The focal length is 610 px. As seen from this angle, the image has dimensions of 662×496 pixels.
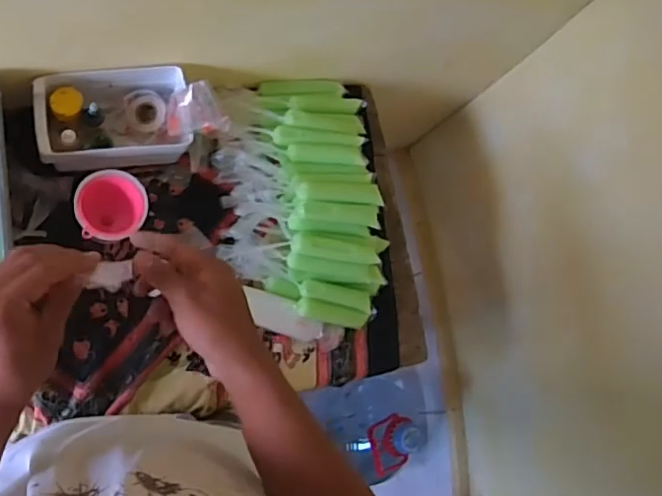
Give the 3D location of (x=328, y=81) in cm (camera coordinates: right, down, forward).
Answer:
(0.7, -25.8, 94.0)

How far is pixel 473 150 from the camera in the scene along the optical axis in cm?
121.9

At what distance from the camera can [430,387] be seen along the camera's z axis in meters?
1.381

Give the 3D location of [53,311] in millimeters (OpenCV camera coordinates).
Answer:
(-204, 48, 413)

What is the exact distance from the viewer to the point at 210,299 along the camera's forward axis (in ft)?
1.602

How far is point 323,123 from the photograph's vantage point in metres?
0.864

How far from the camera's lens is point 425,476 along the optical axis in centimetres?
136.7

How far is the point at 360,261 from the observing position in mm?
849

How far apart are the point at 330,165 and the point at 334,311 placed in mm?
205

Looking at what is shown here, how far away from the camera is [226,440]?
20.80 inches

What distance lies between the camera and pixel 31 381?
1.321 ft

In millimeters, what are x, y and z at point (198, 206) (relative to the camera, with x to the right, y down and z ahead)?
(-188, -59, 847)

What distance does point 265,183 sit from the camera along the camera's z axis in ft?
2.778
